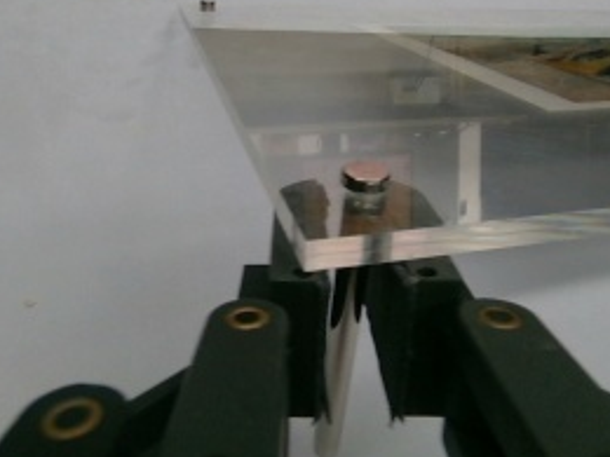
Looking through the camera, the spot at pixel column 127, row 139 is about 0.20 m away.
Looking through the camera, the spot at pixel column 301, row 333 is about 0.08 m away.
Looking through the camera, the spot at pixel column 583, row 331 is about 0.17 m away.
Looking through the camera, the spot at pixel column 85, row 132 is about 0.20 m away.
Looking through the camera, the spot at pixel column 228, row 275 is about 0.16 m away.
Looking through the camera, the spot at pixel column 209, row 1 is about 0.29 m away.
